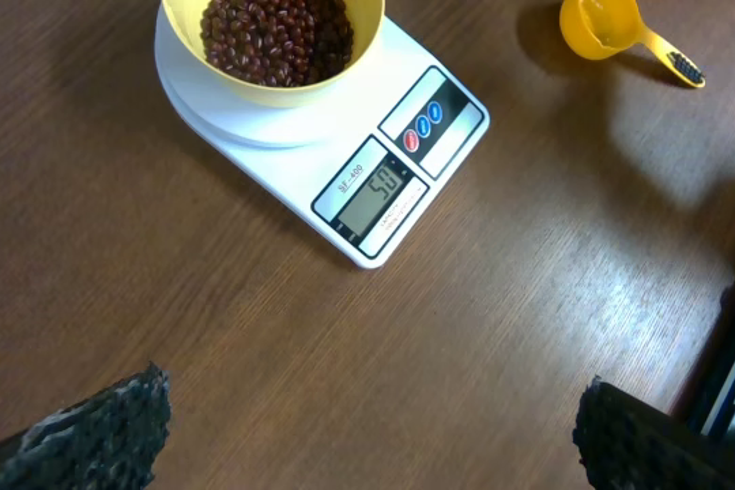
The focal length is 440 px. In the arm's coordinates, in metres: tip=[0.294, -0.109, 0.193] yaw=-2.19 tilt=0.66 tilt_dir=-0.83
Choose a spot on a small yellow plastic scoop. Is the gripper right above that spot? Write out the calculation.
Small yellow plastic scoop: at (605, 27)
Going straight down, the gripper lands at: (328, 351)
Error right in the image ≈ 0.213 m
Error up in the image ≈ 0.256 m
Image right, in the arm's axes = (cos(yaw), sin(yaw)) = (cos(-2.19), sin(-2.19)) = (-0.580, -0.814)
Image up, in the arm's axes = (-sin(yaw), cos(yaw)) = (0.814, -0.580)
Move = error right · image right + error up · image up = 0.213 · (-0.580, -0.814) + 0.256 · (0.814, -0.580) = (0.085, -0.322) m
Target = tip + move = (0.294, -0.109) + (0.085, -0.322) = (0.379, -0.431) m
Distance to move = √(0.085² + (-0.322)²) = 0.333 m
Lined up (within 0.02 m)? 0.333 ≥ 0.02, so no
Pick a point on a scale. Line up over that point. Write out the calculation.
Scale: at (354, 155)
Going straight down, the gripper lands at: (328, 351)
Error right in the image ≈ 0.012 m
Error up in the image ≈ 0.129 m
Image right, in the arm's axes = (cos(yaw), sin(yaw)) = (cos(-2.19), sin(-2.19)) = (-0.580, -0.814)
Image up, in the arm's axes = (-sin(yaw), cos(yaw)) = (0.814, -0.580)
Move = error right · image right + error up · image up = 0.012 · (-0.580, -0.814) + 0.129 · (0.814, -0.580) = (0.098, -0.085) m
Target = tip + move = (0.294, -0.109) + (0.098, -0.085) = (0.392, -0.194) m
Distance to move = √(0.098² + (-0.085)²) = 0.130 m
Lined up to begin with (within 0.02 m)? 0.130 ≥ 0.02, so no
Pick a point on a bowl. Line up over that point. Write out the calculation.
Bowl: at (260, 94)
Going straight down, the gripper lands at: (328, 351)
Error right in the image ≈ -0.045 m
Error up in the image ≈ 0.141 m
Image right, in the arm's axes = (cos(yaw), sin(yaw)) = (cos(-2.19), sin(-2.19)) = (-0.580, -0.814)
Image up, in the arm's axes = (-sin(yaw), cos(yaw)) = (0.814, -0.580)
Move = error right · image right + error up · image up = -0.045 · (-0.580, -0.814) + 0.141 · (0.814, -0.580) = (0.141, -0.045) m
Target = tip + move = (0.294, -0.109) + (0.141, -0.045) = (0.435, -0.154) m
Distance to move = √(0.141² + (-0.045)²) = 0.148 m
Lined up to begin with (within 0.02 m)? 0.148 ≥ 0.02, so no
